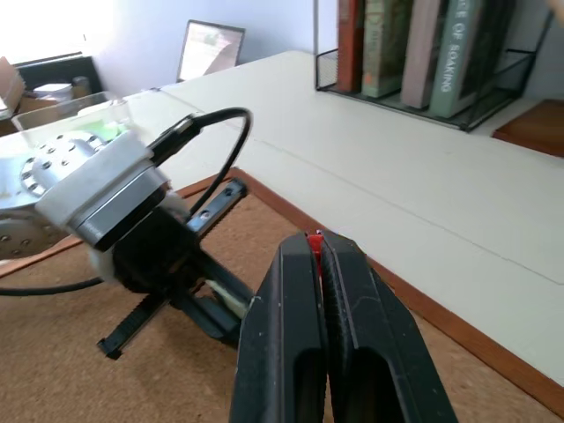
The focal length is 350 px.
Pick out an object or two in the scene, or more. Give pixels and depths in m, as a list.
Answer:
- pushpins (314,240): 0.090 m

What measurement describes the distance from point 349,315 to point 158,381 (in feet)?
0.641

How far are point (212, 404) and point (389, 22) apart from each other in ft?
2.066

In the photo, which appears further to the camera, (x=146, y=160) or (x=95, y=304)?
(x=95, y=304)

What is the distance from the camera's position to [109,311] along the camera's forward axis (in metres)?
0.261

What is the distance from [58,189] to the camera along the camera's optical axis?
14.5 cm

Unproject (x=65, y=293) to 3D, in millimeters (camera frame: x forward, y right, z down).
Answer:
(279, -171, 67)

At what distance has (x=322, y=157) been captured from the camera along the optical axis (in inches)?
19.16

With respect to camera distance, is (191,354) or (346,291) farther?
(191,354)

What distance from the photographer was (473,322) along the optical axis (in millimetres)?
257

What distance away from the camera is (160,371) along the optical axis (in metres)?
0.219

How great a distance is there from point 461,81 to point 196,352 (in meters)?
0.546

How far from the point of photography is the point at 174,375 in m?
0.217

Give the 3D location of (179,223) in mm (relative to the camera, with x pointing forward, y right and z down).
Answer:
(180, -51, 6)

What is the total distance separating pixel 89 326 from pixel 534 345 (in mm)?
316

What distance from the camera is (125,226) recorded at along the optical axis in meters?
0.163

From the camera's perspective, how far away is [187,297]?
0.198 metres

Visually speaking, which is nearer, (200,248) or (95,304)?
(200,248)
